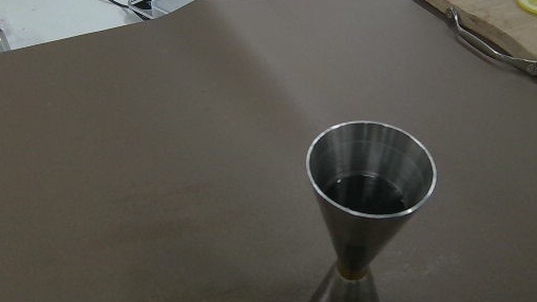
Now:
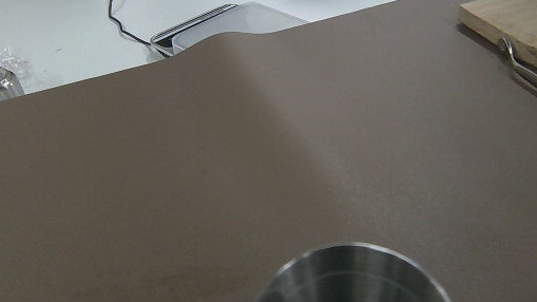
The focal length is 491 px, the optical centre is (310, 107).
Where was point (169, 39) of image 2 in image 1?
[147, 2]
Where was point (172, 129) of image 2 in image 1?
[175, 76]
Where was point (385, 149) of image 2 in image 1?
[357, 93]
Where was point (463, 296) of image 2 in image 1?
hidden
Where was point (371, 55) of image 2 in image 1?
[341, 19]
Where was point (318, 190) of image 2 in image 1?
[305, 123]
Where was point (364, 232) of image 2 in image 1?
hidden
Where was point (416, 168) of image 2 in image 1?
[382, 107]
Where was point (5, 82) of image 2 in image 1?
out of view
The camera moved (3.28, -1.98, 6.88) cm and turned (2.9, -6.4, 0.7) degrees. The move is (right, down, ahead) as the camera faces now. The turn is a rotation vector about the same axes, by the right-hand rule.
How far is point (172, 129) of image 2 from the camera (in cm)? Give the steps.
Same point in image 1: (175, 76)
Lens distortion: small
Without the rotation = (175, 76) rotated by (-2.9, 6.4, -0.7) degrees = (232, 103)
Shift in x = 232 - 172 = 60 px
Pixels from centre = 232 - 310 = -78 px
Depth = (focal length * move right - pixels from centre * move ahead) / shift = (491 * 3.28 - (-78) * 6.88) / 60 = (1610.48 - (-536.64)) / 60 = 2147.12 / 60 = 35.8 cm
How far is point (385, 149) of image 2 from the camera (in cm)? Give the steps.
Same point in image 1: (357, 93)
Lens distortion: small
Without the rotation = (357, 93) rotated by (-2.9, 6.4, -0.7) degrees = (413, 117)
Shift in y = 117 - 149 = -32 px
Pixels from centre = 117 - 107 = 10 px
Depth = (focal length * move down - pixels from centre * move ahead) / shift = (491 * (-1.98) - 10 * 6.88) / (-32) = (-972.18 - 68.8) / (-32) = -1040.98 / (-32) = 32.5 cm
